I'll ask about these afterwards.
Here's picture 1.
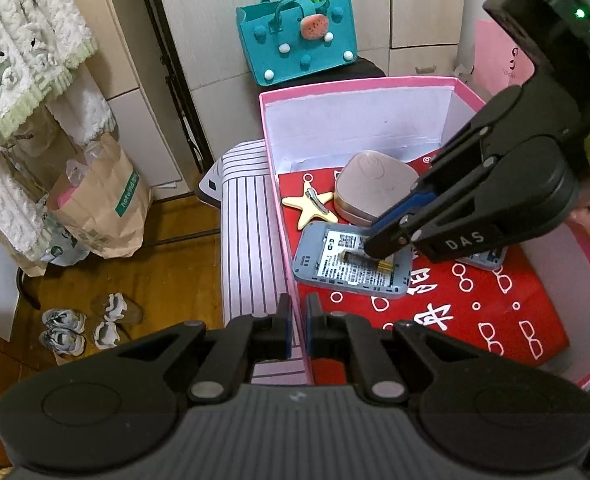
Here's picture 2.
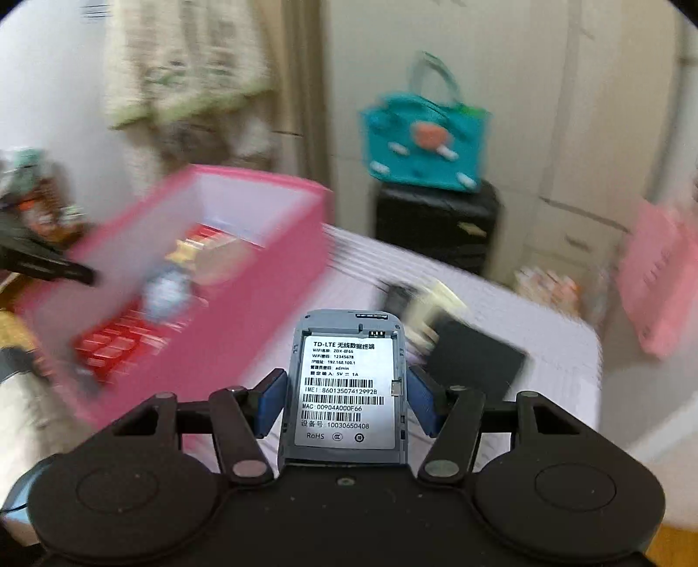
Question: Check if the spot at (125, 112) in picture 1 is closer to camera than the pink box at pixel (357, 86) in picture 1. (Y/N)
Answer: N.

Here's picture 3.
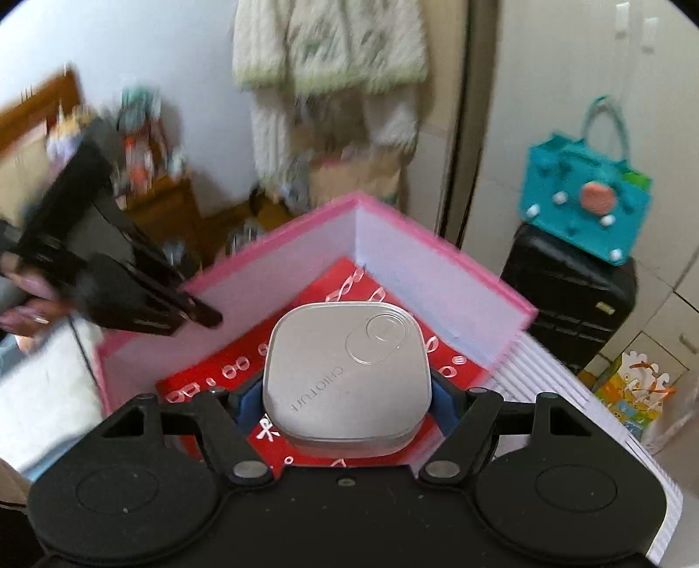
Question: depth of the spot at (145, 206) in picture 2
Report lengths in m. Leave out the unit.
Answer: 0.332

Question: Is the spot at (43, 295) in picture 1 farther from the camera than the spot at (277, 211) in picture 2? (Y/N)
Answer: Y.

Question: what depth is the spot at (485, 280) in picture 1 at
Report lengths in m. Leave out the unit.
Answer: 0.220

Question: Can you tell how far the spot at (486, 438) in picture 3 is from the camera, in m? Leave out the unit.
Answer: 0.068

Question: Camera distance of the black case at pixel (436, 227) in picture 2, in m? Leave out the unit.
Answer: 0.831

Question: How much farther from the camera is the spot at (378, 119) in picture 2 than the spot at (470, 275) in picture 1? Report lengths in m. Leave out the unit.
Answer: 0.495

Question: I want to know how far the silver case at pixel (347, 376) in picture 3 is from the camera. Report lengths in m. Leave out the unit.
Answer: 0.118

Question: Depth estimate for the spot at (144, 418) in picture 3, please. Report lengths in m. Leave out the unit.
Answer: 0.070

